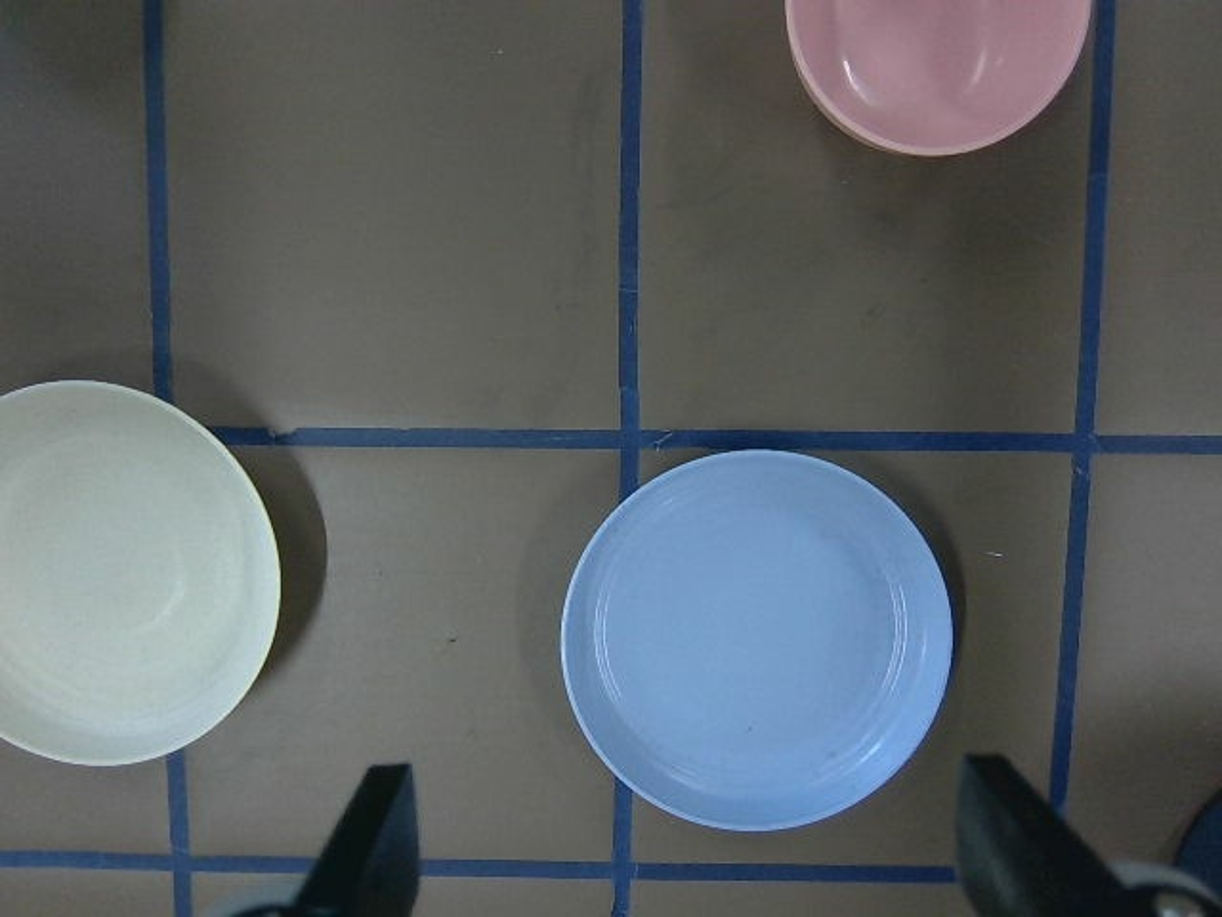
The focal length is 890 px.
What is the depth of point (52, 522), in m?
0.47
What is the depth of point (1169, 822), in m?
0.49
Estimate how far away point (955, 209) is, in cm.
45.7
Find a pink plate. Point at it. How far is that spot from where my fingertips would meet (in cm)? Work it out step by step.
Where the fingertips would meet: at (680, 778), depth ≈ 16.0 cm
Pink plate: at (923, 77), depth ≈ 44.5 cm
Forward = object depth - fingertip depth = 44.5 - 16.0 = 28.5 cm
Right of the fingertips ≈ 14.3 cm
Down from the fingertips ≈ -24.9 cm
Straight-line distance = √(forward² + right² + down²) = √(28.5² + 14.3² + (-24.9)²) = 40.5 cm
